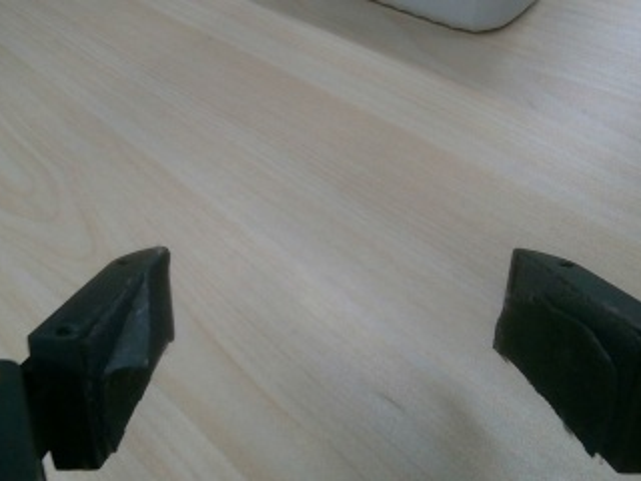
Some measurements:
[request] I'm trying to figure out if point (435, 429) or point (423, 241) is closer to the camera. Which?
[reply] Point (435, 429).
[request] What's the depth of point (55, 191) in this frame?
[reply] 0.187 m.
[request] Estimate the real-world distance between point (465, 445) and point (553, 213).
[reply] 0.091 m.
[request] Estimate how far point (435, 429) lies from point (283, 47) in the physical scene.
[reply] 0.197 m.
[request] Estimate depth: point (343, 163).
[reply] 0.184 m.
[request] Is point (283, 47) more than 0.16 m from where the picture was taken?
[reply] Yes.
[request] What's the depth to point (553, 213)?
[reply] 0.164 m.
